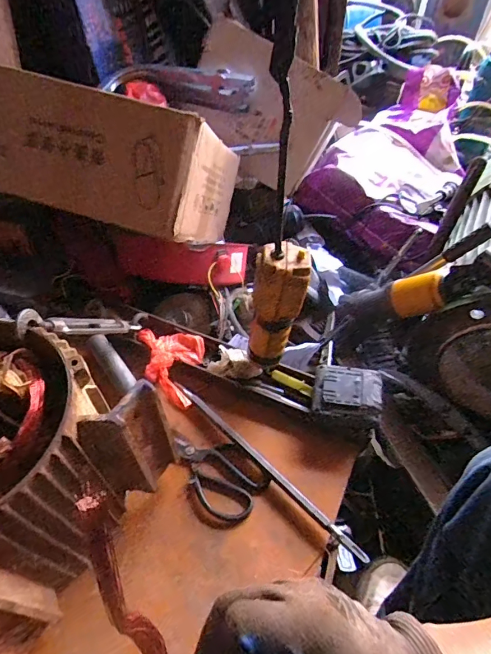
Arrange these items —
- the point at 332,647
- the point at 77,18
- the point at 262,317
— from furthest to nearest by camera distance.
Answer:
the point at 77,18 → the point at 262,317 → the point at 332,647

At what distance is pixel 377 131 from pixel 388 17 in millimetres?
724

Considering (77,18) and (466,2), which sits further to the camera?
(466,2)

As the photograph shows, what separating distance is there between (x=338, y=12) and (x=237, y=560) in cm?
130.8

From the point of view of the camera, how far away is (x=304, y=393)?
0.654 meters

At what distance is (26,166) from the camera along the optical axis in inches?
27.42

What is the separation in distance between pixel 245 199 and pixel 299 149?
0.163 meters

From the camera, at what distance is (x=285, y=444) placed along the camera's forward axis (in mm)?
610

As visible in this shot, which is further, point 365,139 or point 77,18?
point 365,139

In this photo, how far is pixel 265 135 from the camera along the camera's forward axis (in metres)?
0.977

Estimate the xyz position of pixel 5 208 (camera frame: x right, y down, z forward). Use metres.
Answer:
(-0.424, -0.209, 0.759)

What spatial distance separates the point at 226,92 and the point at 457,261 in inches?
23.42

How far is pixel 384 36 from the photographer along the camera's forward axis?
1343mm

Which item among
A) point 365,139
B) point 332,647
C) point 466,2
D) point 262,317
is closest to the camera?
point 332,647

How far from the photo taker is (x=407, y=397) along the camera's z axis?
80.2 centimetres

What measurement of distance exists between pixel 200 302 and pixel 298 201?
38.8cm

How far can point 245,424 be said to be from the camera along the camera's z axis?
0.629 m

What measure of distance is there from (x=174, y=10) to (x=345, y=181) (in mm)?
549

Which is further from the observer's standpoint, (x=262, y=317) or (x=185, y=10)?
(x=185, y=10)

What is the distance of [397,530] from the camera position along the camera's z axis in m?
0.688

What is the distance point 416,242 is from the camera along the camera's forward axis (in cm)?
92.3

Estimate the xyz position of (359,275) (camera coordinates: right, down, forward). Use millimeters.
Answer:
(254, -114, 957)

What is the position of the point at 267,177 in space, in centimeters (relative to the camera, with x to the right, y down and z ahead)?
(5.2, -35.3, 101.5)
